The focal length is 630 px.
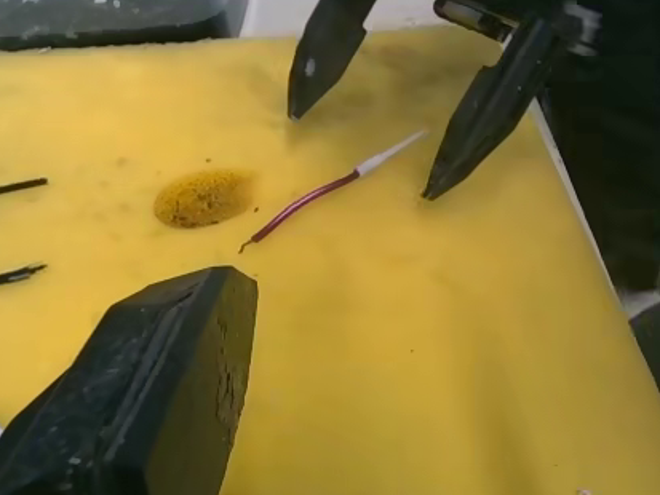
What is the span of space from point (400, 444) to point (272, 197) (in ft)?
0.404

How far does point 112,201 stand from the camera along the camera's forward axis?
276 mm

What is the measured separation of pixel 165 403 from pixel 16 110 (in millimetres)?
318

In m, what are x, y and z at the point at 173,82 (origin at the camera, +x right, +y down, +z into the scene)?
(-0.081, -0.087, 0.343)

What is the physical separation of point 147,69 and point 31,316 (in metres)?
0.171

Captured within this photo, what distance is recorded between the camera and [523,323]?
20.9cm

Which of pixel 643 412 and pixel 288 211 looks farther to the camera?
pixel 288 211

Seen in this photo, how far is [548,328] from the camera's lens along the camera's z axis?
207mm

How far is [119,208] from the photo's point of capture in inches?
10.75

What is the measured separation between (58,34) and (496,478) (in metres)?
0.345

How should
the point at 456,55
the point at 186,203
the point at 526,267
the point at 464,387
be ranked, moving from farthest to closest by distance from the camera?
1. the point at 456,55
2. the point at 186,203
3. the point at 526,267
4. the point at 464,387

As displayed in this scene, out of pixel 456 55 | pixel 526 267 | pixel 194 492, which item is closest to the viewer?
pixel 194 492

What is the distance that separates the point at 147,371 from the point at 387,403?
135mm

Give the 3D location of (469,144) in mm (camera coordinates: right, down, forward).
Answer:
(51, -37, 227)

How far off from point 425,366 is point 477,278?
4.2cm

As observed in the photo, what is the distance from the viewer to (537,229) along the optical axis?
239mm

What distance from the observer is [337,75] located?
29.1cm

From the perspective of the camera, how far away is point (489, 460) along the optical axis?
6.96 inches

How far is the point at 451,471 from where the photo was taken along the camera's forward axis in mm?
176

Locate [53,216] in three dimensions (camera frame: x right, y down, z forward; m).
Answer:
(-0.113, -0.013, 0.274)

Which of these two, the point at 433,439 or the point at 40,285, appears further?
the point at 40,285

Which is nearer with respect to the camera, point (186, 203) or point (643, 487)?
point (643, 487)

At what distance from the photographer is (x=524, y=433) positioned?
0.594 feet
